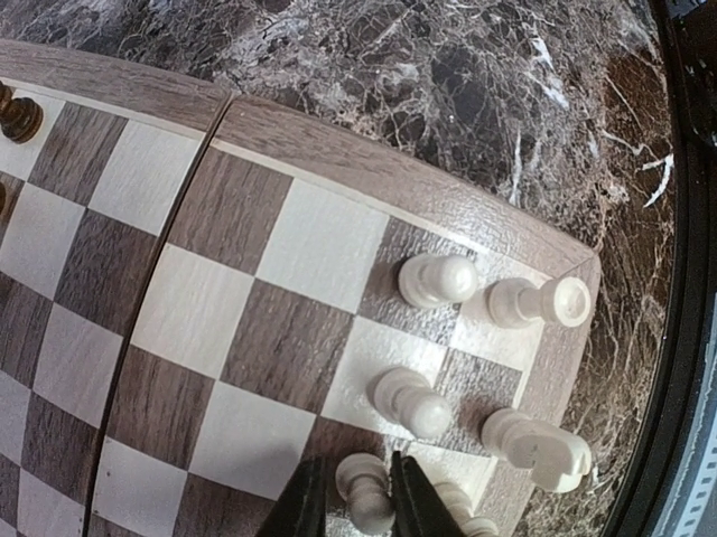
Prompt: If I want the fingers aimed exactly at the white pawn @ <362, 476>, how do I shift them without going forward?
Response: 0.1 centimeters to the right and 0.1 centimeters down

